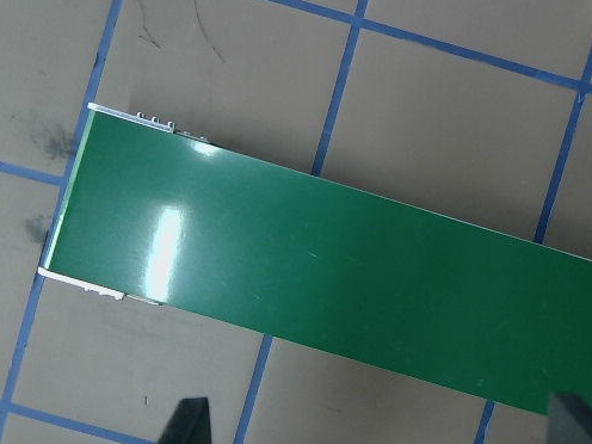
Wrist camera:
Seen from the camera, which is farther off, the spot at (50,68) or the spot at (470,344)?
The spot at (50,68) is further away.
Seen from the camera, which is farther off, the spot at (318,393) or the spot at (479,273)?
The spot at (318,393) is further away.
Seen from the camera, which is farther off, the spot at (160,367) or the spot at (252,298)?
The spot at (160,367) is further away.
Depth estimate for the spot at (480,82), please.
The depth is 55.5 cm.
